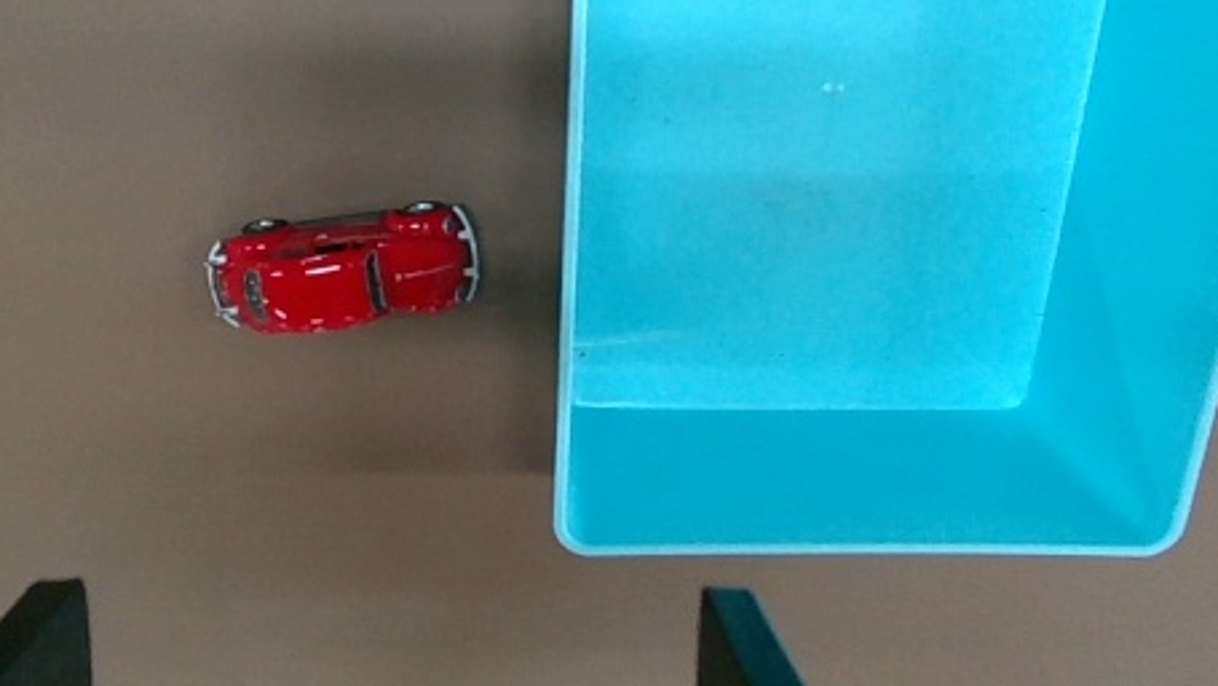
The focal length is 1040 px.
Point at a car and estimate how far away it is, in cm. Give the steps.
Position in the image: (343, 271)
Edges: (211, 284), (477, 255)
Span in pixels = √((477 − 211)² + (284 − 255)²) = 268 px
Real span ≈ 11.7 cm
Depth = focal length × real span ÷ span in pixels = 1040 × 11.7 ÷ 268 = 45.4 cm
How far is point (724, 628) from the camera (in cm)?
13.3
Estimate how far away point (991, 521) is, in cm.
40.9
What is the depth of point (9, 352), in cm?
47.3
